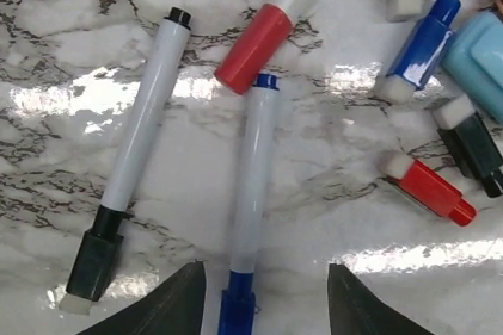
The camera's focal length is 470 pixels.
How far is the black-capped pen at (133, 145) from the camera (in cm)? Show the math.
Real size ≈ 10.8 cm
Edges: (81, 308), (177, 8)
Apparent size = sqrt((177 - 81)^2 + (308 - 8)^2) = 315 px
Distance from the camera = focal length * real size / apparent size = 470 * 10.8 / 315 = 16.1 cm
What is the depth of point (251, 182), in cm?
17.1
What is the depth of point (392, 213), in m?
0.184
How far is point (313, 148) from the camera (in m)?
0.175
